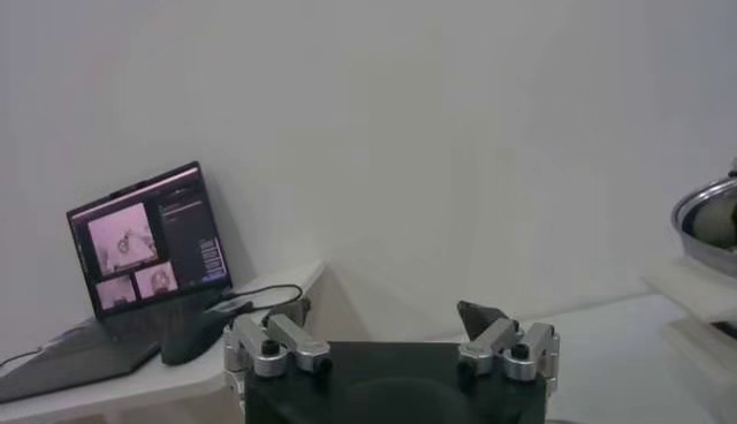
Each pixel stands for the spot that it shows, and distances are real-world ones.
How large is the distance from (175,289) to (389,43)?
62.7 cm

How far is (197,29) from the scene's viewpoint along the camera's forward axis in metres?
0.703

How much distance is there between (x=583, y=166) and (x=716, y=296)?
37.6cm

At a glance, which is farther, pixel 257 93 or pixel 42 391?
pixel 257 93

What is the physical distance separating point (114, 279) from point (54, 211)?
0.753 feet

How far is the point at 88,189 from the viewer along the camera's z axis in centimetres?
82.3

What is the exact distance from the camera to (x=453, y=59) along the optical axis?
620 millimetres

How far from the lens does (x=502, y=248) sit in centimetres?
66.1

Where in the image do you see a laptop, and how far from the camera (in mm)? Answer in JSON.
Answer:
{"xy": [144, 248], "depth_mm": 775}

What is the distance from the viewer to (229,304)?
0.608m

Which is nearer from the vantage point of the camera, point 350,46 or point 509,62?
point 509,62

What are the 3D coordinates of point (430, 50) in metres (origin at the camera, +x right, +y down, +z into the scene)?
(0.099, -0.270, 0.624)

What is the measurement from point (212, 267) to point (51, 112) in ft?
1.640

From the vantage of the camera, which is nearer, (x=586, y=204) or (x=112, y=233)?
(x=586, y=204)

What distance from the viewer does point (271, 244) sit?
0.756m

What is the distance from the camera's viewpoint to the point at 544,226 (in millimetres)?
640

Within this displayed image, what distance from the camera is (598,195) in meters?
0.613

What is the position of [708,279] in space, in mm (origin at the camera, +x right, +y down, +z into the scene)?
(262, 51, 291)
